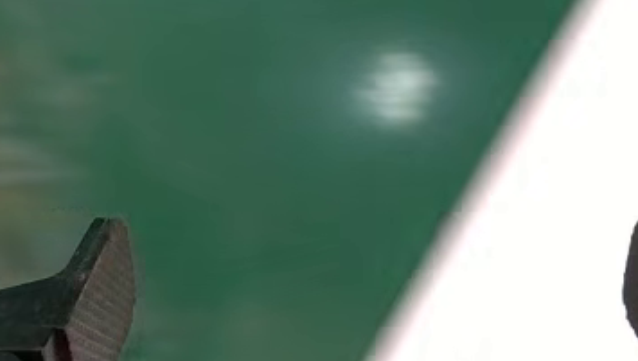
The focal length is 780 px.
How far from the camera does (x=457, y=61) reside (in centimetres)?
31.6

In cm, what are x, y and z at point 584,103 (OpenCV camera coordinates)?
(9.5, -2.7, 27.7)

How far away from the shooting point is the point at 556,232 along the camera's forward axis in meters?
0.29

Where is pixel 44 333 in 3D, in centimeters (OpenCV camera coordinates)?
(-4.1, 2.3, 11.7)

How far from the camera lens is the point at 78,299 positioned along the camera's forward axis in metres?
0.13

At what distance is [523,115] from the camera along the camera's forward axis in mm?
296

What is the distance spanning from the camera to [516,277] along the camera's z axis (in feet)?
0.98

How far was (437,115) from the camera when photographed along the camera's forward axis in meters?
0.33

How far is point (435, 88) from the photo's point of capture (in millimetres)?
325

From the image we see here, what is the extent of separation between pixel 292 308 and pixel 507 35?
0.17 metres

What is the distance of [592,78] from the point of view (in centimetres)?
27.5

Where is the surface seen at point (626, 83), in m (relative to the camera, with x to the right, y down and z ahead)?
(0.105, -0.033, 0.266)

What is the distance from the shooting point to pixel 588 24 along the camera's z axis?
274mm

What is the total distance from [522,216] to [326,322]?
0.393 feet
